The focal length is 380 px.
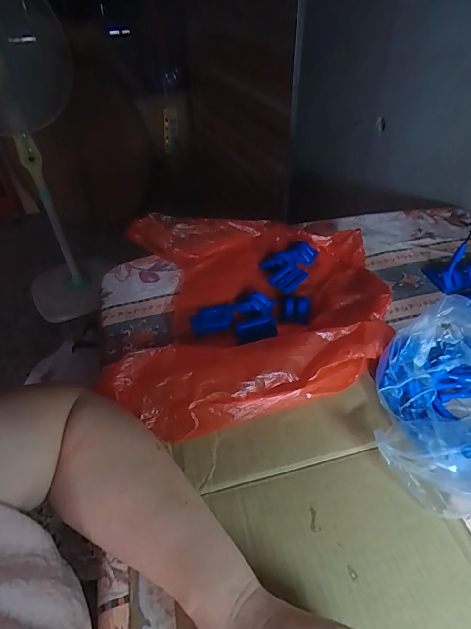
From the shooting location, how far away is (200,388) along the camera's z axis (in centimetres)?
35.3

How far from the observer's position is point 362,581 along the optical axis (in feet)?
0.879

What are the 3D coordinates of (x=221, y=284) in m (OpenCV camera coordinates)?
(-0.018, -0.041, 0.512)

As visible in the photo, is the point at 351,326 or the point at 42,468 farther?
the point at 351,326

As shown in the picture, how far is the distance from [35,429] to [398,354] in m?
0.320

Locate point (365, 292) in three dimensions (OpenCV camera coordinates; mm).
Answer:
(156, -27, 455)

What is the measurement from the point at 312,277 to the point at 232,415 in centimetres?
24.5

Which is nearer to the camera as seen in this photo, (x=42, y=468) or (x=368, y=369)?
(x=42, y=468)

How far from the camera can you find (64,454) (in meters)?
0.276

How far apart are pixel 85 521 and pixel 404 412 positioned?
27.9cm

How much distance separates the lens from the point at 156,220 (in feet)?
1.823

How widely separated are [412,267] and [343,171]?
0.638 m

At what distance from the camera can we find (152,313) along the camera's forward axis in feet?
1.569

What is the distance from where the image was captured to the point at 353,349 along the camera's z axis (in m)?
0.370

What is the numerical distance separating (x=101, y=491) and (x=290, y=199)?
992mm

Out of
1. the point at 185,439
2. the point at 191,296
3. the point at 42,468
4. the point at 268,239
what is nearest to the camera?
the point at 42,468

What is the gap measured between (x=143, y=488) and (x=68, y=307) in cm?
160.2

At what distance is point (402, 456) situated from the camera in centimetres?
30.0

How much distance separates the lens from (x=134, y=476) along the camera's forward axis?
268 millimetres

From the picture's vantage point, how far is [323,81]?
36.02 inches

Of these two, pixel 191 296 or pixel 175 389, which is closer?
pixel 175 389

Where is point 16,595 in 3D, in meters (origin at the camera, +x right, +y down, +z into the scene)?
(-0.118, 0.151, 0.205)

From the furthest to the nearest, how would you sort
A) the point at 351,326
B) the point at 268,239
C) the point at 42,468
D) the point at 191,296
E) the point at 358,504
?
the point at 268,239 > the point at 191,296 > the point at 351,326 > the point at 358,504 > the point at 42,468
